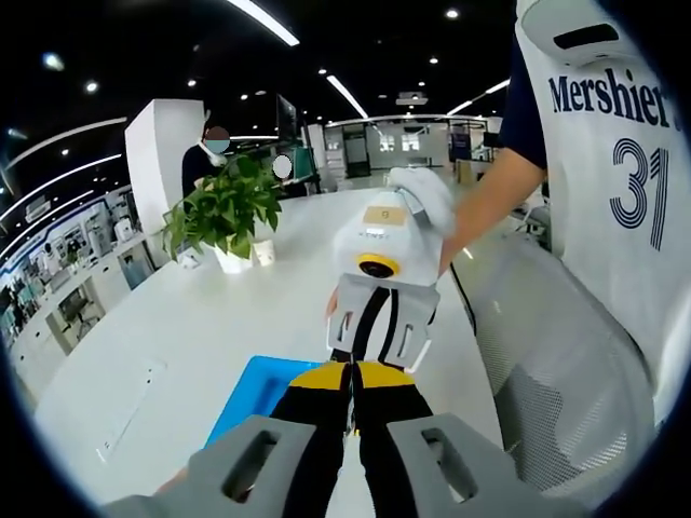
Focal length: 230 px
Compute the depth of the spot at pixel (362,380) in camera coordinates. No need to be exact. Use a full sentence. The estimated depth of the spot at pixel (362,380) from the camera is 9 centimeters.
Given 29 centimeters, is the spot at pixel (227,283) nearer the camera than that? nope
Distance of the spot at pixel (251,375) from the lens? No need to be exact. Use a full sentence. The camera is separated from the spot at pixel (251,375) by 27 centimeters.
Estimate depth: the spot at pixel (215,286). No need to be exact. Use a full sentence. From where the picture was taken, the spot at pixel (215,286) is about 60 centimeters away.
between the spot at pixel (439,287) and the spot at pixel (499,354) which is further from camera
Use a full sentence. Comparing the spot at pixel (439,287) with the spot at pixel (499,354), the object at greater depth is the spot at pixel (439,287).
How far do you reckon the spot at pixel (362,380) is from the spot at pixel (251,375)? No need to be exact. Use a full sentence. The distance from the spot at pixel (362,380) to the spot at pixel (251,375) is 25 centimeters.
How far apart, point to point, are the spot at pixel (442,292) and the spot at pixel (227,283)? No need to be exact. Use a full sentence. The estimated distance from the spot at pixel (227,283) to the spot at pixel (442,292) is 58 centimeters.
